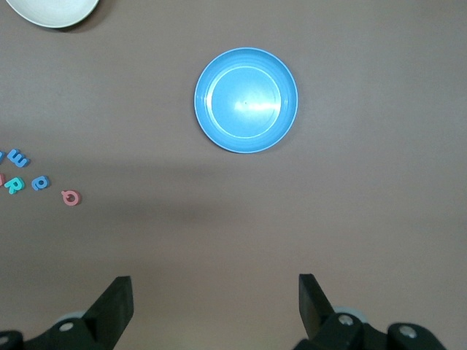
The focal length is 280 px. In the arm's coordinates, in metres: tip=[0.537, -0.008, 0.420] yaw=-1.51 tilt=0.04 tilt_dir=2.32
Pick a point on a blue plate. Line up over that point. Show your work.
Blue plate: pixel (246, 99)
Spot straight below the gripper: (234, 175)
Gap right in the image ≈ 0.023 m
Gap up in the image ≈ 0.152 m
Image right, in the arm's axes = (cos(yaw), sin(yaw)) = (cos(-1.51), sin(-1.51)) = (0.061, -0.998)
Image up, in the arm's axes = (-sin(yaw), cos(yaw)) = (0.998, 0.061)
Move = gap right · image right + gap up · image up = 0.023 · (0.061, -0.998) + 0.152 · (0.998, 0.061) = (0.153, -0.014) m
New position = tip + move = (0.537, -0.008) + (0.153, -0.014) = (0.690, -0.022) m
Distance to move = √(0.153² + (-0.014)²) = 0.154 m
Lined up to begin with (within 0.02 m)? 0.154 ≥ 0.02, so no
